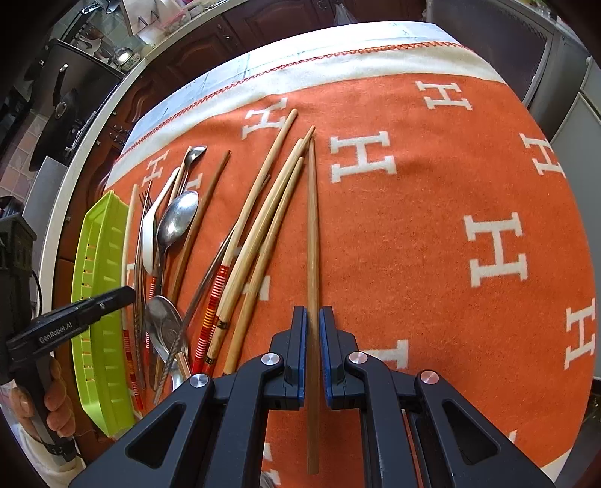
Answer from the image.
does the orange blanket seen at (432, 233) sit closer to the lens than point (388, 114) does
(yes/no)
Yes
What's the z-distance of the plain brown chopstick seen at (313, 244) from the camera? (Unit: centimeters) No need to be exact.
14 centimeters
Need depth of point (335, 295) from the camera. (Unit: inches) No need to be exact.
5 inches
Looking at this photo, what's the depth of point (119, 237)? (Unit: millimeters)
212 millimeters
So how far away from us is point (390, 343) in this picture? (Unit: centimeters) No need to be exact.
12 centimeters
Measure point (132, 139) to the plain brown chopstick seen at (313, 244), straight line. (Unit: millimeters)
501 millimeters
